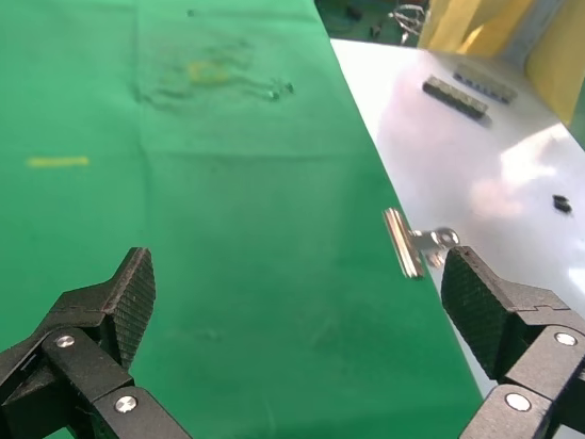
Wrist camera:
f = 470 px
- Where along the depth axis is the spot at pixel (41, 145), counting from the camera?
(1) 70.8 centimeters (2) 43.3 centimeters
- (2) 43.3 centimeters
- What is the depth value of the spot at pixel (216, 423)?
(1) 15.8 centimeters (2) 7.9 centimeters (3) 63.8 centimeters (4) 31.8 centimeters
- (4) 31.8 centimeters
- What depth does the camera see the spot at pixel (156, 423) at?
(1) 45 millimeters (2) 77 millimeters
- (2) 77 millimeters
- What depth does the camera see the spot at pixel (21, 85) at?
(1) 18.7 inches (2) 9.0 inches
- (1) 18.7 inches
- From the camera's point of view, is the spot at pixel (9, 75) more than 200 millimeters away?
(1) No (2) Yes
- (2) Yes
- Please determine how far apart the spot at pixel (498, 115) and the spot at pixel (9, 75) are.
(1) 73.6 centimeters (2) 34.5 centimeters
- (1) 73.6 centimeters
